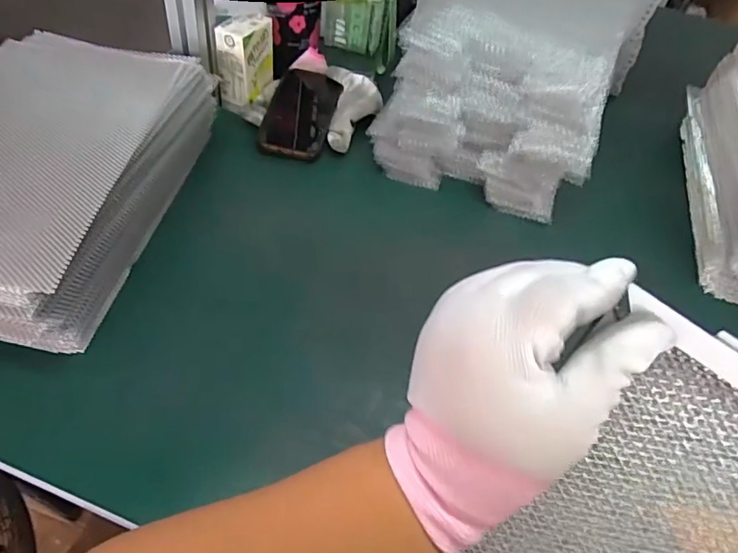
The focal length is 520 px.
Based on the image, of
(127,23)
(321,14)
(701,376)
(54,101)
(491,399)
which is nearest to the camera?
(491,399)

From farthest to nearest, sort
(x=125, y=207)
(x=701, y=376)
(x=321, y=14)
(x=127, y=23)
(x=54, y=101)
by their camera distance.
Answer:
(x=127, y=23) > (x=321, y=14) > (x=54, y=101) > (x=125, y=207) > (x=701, y=376)

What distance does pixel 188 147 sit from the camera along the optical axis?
0.583 meters

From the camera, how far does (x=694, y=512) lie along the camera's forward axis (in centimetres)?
24.4

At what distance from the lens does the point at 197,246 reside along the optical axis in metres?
0.530

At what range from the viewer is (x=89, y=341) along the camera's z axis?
0.449 m

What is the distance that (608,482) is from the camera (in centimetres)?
25.6

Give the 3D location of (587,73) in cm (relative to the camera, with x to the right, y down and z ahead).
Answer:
(21.7, -20.3, 53.8)

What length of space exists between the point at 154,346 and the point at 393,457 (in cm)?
31.1

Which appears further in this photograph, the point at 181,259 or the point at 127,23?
the point at 127,23

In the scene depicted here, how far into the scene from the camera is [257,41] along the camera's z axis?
25.32 inches

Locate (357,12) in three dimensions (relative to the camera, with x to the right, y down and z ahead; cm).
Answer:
(-1.7, -36.5, 72.9)

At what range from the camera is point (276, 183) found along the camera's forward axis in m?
0.602

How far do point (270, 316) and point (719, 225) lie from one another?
48.7cm

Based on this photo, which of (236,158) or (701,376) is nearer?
(701,376)

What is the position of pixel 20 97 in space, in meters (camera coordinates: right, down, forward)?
(-0.376, -0.193, 0.546)

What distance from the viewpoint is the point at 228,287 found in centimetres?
51.2

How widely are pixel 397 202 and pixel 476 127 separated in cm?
12.1

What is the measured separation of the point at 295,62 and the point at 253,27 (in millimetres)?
98

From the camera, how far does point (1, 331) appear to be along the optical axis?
0.415m

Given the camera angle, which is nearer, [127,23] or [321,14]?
[321,14]

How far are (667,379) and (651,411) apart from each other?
0.017 metres

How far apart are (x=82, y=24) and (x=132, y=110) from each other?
5.397 feet
